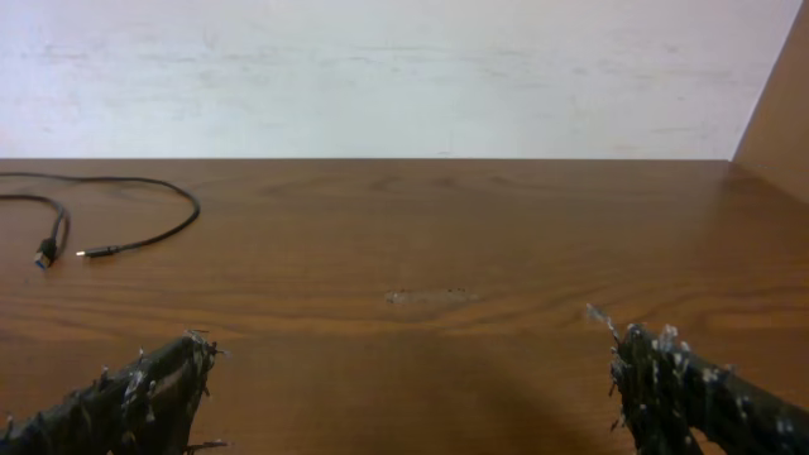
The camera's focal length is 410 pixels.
measured depth of the small plug near (46, 253) (metres) = 0.382
the small plug near (46, 253) offset from gripper (L/R) (metres; count right as positive) = -0.335
